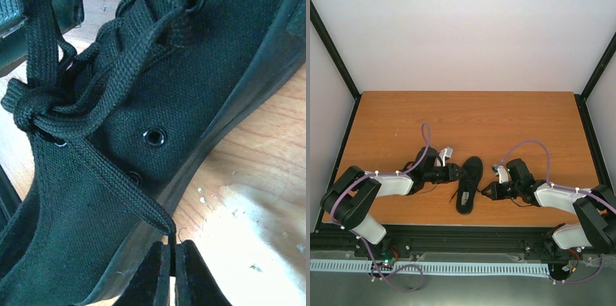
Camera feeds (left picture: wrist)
**Question:** How far into the scene is the knot at pixel <31, 107>, counting from the camera?
**Answer:** About 8.5 cm.

**Question:** How far is the knot at pixel <31, 107> away from the spot at <102, 127>?
**Answer:** About 2.4 cm.

**Question:** Along the viewing direction, how far away is the spot at <277, 212>?
**Answer:** About 10.5 cm.

